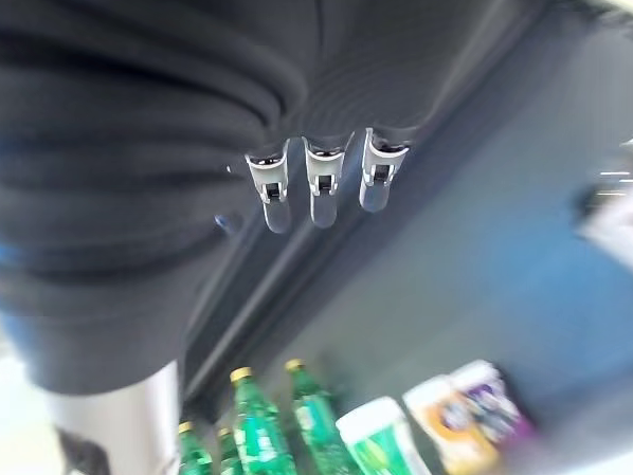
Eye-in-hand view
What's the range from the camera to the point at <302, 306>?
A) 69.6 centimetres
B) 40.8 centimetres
A) 69.6 centimetres
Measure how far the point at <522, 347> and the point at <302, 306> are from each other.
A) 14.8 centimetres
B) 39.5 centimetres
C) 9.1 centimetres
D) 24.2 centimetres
B) 39.5 centimetres
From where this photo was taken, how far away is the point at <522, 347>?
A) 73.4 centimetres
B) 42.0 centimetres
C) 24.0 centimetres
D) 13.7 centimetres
B) 42.0 centimetres
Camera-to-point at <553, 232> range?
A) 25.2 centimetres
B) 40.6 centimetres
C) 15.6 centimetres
B) 40.6 centimetres
